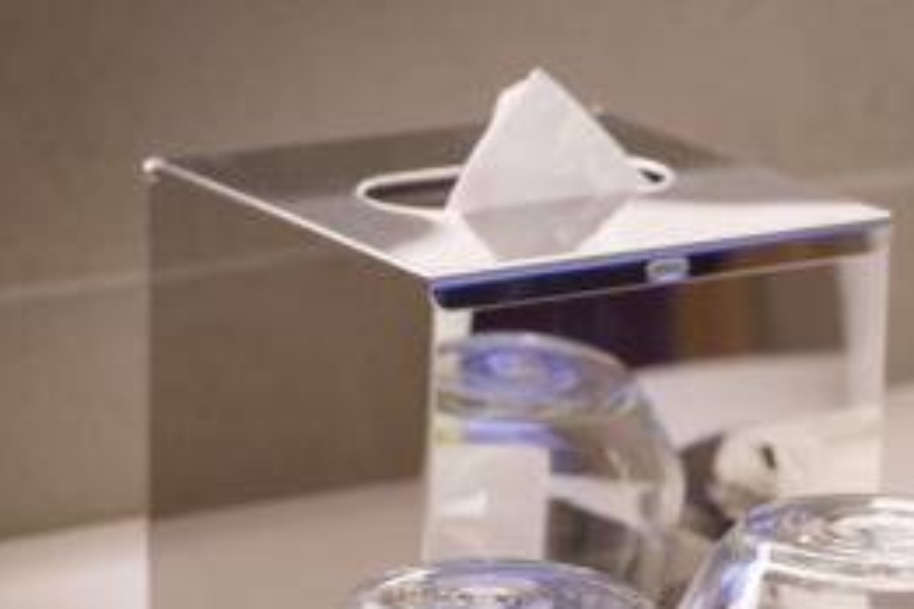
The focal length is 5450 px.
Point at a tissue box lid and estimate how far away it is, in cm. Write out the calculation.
Position in the image: (537, 236)
Edge pixels: (145, 166), (880, 236)
Span in pixels = √((880 - 145)² + (236 - 166)²) = 738 px
Physical span ≈ 17.8 cm
Distance = focal length · physical span / span in pixels = 5450 · 17.8 / 738 = 131.4 cm
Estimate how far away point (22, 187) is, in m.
1.401
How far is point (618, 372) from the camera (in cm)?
137.6
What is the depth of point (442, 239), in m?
1.290
